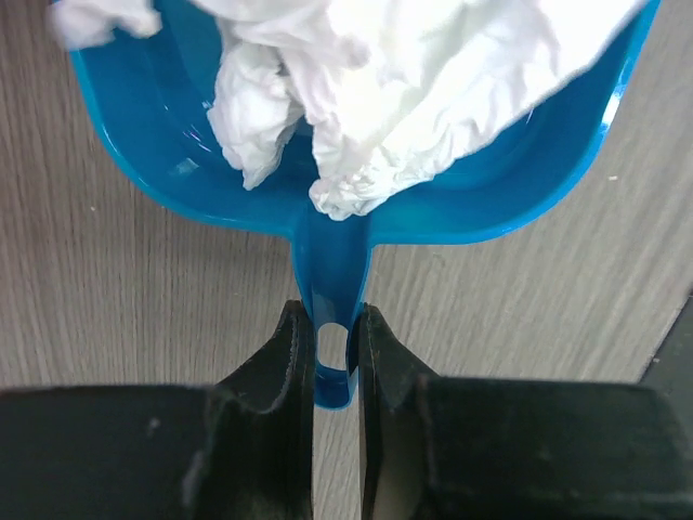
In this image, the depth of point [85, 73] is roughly 3.6 inches.
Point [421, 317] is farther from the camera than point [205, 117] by 2.5 inches.
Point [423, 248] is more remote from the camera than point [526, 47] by 3.7 inches.
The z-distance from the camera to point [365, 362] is 3.7 inches.
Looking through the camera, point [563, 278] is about 7.1 inches away.
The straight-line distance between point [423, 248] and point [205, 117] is 3.7 inches.
